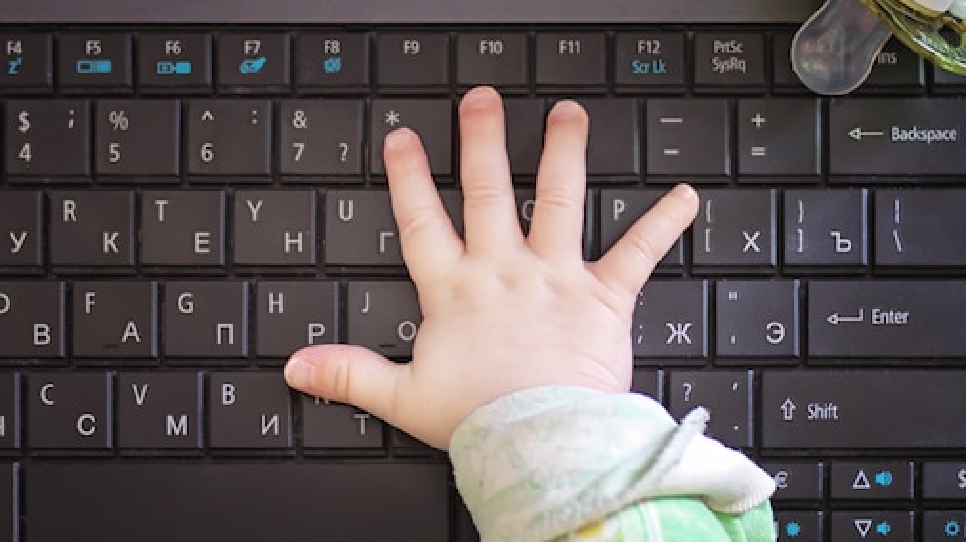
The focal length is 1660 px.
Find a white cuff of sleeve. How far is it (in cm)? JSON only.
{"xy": [585, 468], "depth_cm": 31.9}
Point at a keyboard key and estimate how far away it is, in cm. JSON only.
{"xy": [235, 508], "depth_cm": 35.1}
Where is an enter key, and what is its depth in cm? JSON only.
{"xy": [907, 319], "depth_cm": 35.3}
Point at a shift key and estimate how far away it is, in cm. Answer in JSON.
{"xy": [882, 409], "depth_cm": 35.3}
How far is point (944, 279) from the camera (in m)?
0.354
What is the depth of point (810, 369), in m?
0.354
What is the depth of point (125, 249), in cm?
35.2
